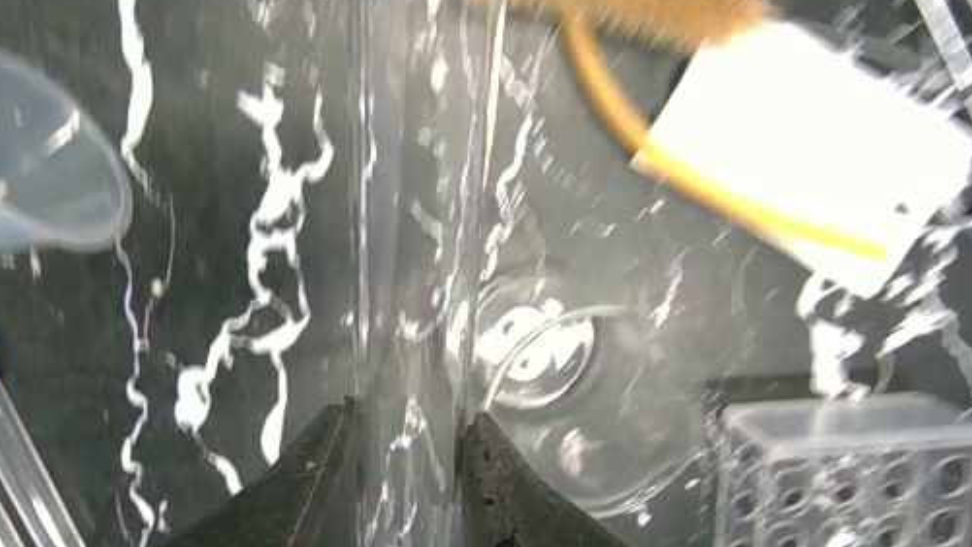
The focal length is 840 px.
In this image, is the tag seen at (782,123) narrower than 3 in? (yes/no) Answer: Yes
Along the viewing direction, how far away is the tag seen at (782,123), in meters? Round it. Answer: Approx. 0.27 m
